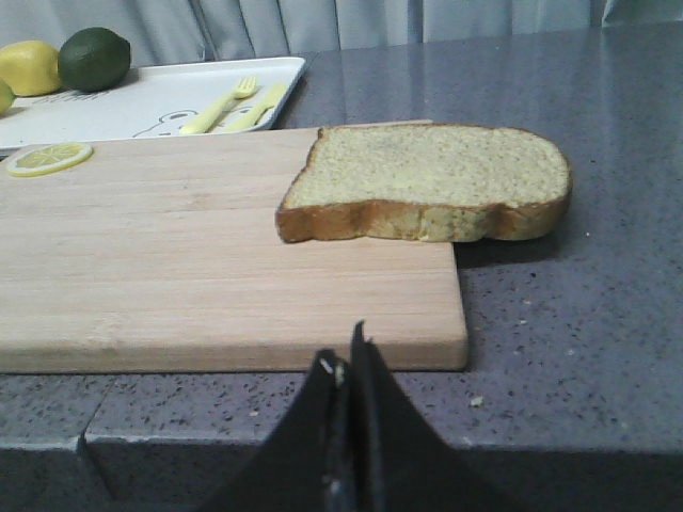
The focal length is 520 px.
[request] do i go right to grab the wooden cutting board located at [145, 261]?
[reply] No.
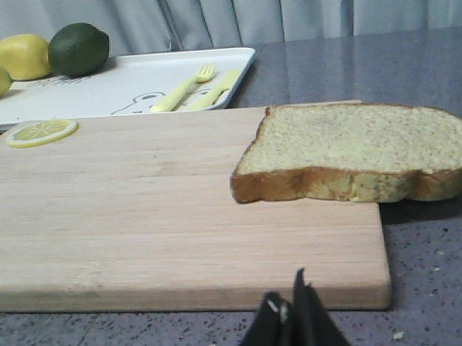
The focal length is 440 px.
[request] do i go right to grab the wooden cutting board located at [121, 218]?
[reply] No.
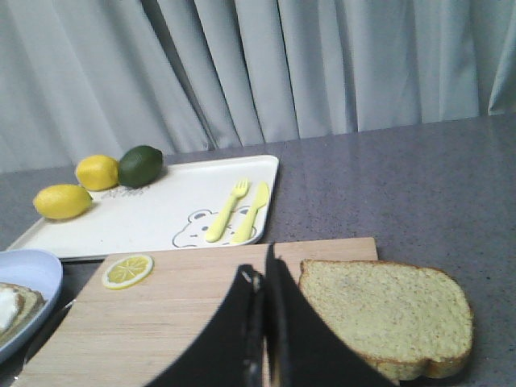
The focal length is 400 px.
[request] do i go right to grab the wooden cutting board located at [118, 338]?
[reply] No.
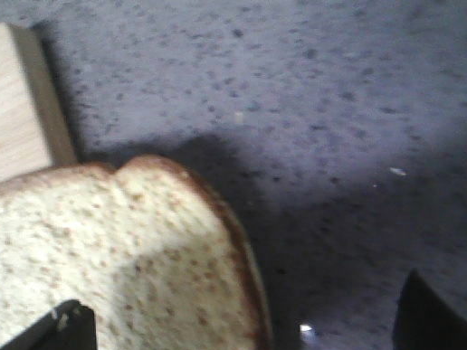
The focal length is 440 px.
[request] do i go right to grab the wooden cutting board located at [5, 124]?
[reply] No.
